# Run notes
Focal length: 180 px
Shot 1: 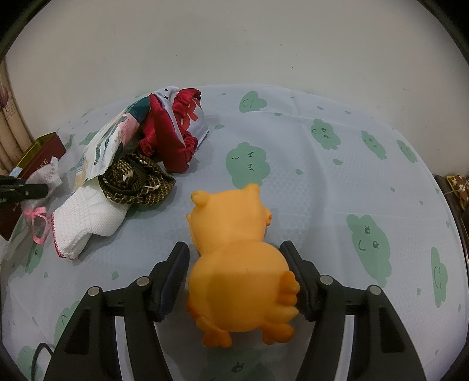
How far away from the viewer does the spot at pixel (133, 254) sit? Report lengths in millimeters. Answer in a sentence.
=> From the lens, the spot at pixel (133, 254) is about 116 mm away.
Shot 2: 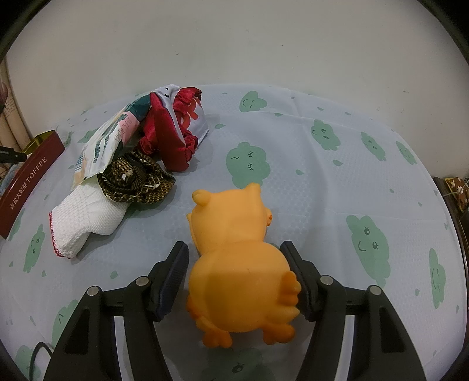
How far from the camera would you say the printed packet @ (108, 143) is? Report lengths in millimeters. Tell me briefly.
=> The printed packet @ (108, 143) sits 126 mm from the camera.
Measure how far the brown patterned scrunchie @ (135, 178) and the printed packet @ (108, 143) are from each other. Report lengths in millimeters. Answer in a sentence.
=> The printed packet @ (108, 143) lies at a distance from the brown patterned scrunchie @ (135, 178) of about 44 mm.
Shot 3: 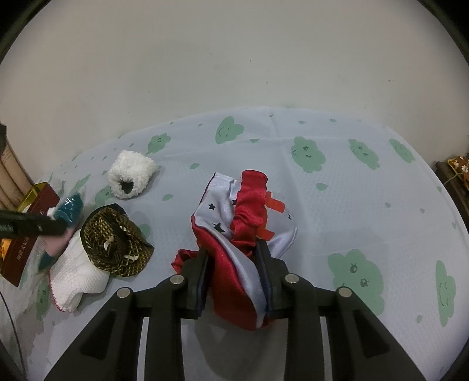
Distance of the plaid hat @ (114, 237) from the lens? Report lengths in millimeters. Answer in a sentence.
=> The camera's distance to the plaid hat @ (114, 237) comes out to 123 mm.
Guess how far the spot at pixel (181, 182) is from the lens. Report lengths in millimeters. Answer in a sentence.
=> From where the picture was taken, the spot at pixel (181, 182) is about 207 mm away.
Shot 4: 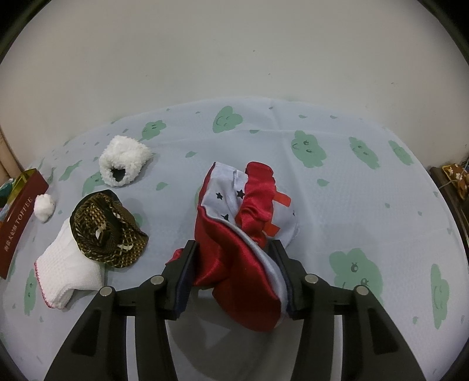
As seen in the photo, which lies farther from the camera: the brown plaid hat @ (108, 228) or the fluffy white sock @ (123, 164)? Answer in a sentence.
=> Of the brown plaid hat @ (108, 228) and the fluffy white sock @ (123, 164), the camera is farther from the fluffy white sock.
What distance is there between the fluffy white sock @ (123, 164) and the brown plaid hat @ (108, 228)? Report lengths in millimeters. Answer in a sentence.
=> A string stretched from the fluffy white sock @ (123, 164) to the brown plaid hat @ (108, 228) would measure 90 mm.
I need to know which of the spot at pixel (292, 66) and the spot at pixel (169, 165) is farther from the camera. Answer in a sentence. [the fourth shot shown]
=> For the spot at pixel (292, 66) versus the spot at pixel (169, 165), the deeper object is the spot at pixel (292, 66).
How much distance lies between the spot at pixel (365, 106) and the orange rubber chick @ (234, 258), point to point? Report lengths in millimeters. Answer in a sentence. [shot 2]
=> The straight-line distance between the spot at pixel (365, 106) and the orange rubber chick @ (234, 258) is 412 mm.
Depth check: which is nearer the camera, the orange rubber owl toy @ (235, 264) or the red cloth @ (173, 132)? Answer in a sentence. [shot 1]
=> Out of the orange rubber owl toy @ (235, 264) and the red cloth @ (173, 132), closest to the camera is the orange rubber owl toy.
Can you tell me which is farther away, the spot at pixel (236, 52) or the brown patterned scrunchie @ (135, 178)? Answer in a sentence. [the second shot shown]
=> Of the two, the spot at pixel (236, 52) and the brown patterned scrunchie @ (135, 178), the farther is the spot at pixel (236, 52).
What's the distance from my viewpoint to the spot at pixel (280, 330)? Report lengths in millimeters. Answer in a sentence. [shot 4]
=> The spot at pixel (280, 330) appears at a camera distance of 85 mm.
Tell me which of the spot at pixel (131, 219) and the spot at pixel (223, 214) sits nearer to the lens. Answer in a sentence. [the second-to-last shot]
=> Looking at the spot at pixel (131, 219) and the spot at pixel (223, 214), the camera sits closer to the spot at pixel (223, 214).
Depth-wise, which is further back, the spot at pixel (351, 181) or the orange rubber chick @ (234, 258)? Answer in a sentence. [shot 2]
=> Comparing how far the spot at pixel (351, 181) and the orange rubber chick @ (234, 258) are from the camera, the farther is the spot at pixel (351, 181).
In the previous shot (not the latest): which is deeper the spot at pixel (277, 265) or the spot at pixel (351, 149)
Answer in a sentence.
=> Comparing the spot at pixel (277, 265) with the spot at pixel (351, 149), the object at greater depth is the spot at pixel (351, 149).
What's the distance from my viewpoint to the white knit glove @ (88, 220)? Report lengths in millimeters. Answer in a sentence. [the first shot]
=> The estimated depth of the white knit glove @ (88, 220) from the camera is 106 mm.
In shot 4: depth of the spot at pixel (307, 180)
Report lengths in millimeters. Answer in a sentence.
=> From where the picture was taken, the spot at pixel (307, 180) is about 168 mm away.
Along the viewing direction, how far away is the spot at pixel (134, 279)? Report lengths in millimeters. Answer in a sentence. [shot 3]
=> Along the camera's viewing axis, the spot at pixel (134, 279) is 126 mm out.
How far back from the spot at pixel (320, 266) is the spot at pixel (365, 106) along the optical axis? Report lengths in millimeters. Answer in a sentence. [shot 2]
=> The spot at pixel (365, 106) is more remote from the camera than the spot at pixel (320, 266) by 171 mm.
